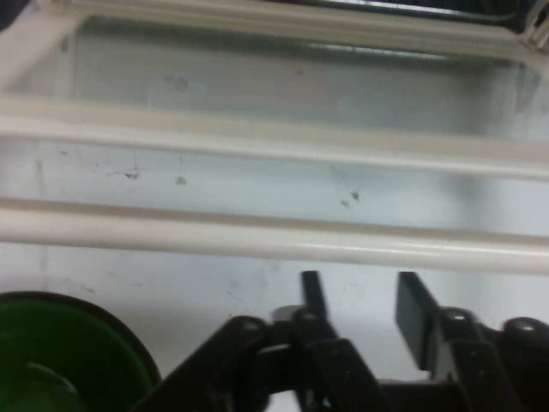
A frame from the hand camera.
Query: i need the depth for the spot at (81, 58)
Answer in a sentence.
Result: The distance between the lens and the spot at (81, 58) is 0.408 m.
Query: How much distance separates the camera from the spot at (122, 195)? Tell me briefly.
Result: The spot at (122, 195) is at a depth of 0.406 m.
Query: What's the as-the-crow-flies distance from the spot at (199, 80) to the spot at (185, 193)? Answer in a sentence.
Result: The vector from the spot at (199, 80) to the spot at (185, 193) has a length of 0.092 m.
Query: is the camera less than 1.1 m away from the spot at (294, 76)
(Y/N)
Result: Y.
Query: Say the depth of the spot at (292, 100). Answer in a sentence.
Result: In this image, the depth of the spot at (292, 100) is roughly 0.421 m.
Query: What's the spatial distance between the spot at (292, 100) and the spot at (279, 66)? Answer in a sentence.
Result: The spot at (292, 100) and the spot at (279, 66) are 0.030 m apart.
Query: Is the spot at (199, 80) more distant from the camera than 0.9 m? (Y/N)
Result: N.
